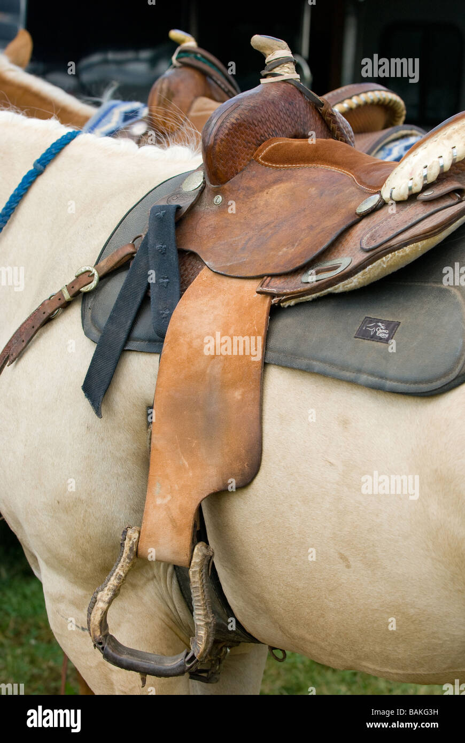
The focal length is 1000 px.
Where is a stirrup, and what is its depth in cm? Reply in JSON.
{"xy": [148, 661], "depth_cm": 133.7}
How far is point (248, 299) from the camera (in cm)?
125.1
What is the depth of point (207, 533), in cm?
132.6
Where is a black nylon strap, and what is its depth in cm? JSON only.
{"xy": [129, 307], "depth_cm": 134.0}
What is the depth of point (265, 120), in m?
1.35
